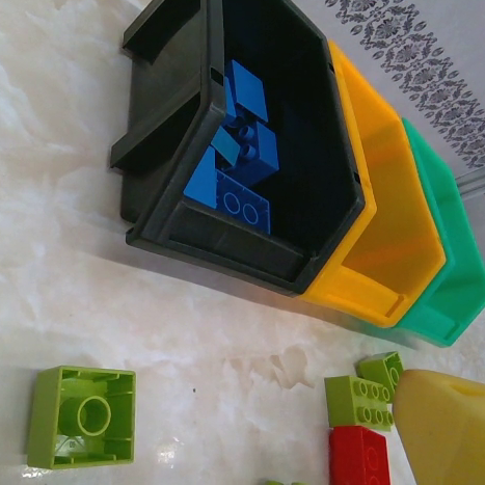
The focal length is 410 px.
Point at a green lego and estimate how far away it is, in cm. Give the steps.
Position in the image: (82, 422)
Endpoints: (31, 417), (134, 420)
Size in pixels = √((134 - 31)² + (420 - 417)²) = 103 px
Physical size ≈ 3.6 cm
Distance = focal length · physical size / size in pixels = 410 · 3.6 / 103 = 14.3 cm
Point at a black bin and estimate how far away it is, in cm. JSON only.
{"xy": [181, 43], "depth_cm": 20.7}
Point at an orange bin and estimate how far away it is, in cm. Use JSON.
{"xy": [388, 257], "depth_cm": 32.1}
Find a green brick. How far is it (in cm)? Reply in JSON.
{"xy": [384, 370], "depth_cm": 29.9}
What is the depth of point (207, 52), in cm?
16.8
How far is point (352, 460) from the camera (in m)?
0.246
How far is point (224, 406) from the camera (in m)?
0.213
